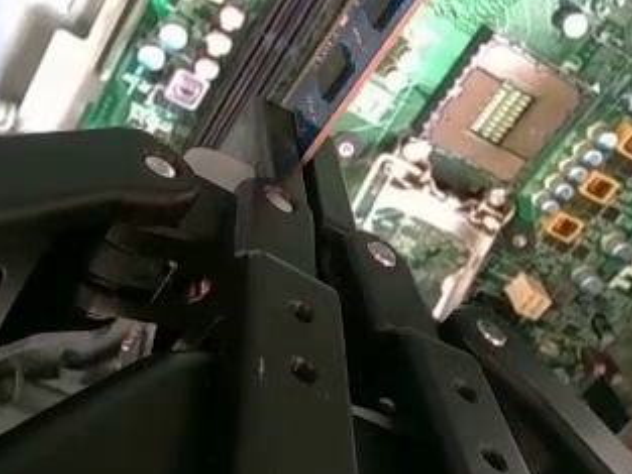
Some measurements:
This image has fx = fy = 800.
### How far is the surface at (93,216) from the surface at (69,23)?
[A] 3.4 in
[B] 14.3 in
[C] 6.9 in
[C] 6.9 in

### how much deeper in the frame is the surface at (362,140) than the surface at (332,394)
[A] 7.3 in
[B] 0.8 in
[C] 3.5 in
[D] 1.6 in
[A] 7.3 in

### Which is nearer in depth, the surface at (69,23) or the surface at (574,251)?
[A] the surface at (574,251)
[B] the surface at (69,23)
[B] the surface at (69,23)

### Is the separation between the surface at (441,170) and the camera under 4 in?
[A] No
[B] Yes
[A] No

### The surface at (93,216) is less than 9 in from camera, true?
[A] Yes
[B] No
[A] Yes

